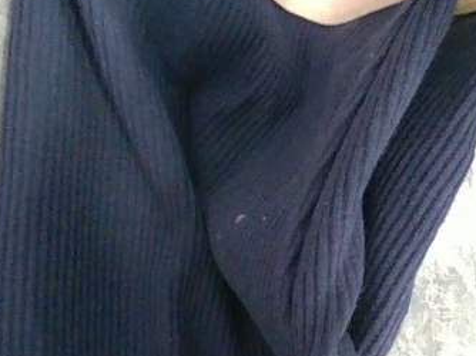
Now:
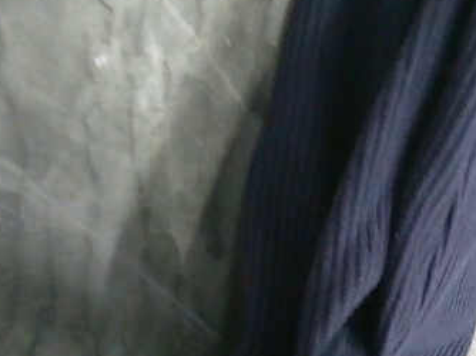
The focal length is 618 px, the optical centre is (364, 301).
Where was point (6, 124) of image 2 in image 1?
out of view
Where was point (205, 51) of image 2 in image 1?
out of view
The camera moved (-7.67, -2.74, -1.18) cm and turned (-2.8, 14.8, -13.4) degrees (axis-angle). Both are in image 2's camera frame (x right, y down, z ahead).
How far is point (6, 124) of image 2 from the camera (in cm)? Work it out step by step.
Same point in image 1: out of view, so can't triangulate
Depth by eye ≈ 7.8 cm
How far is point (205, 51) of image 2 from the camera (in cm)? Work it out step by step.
Same point in image 1: out of view, so can't triangulate
Depth by eye ≈ 10.1 cm
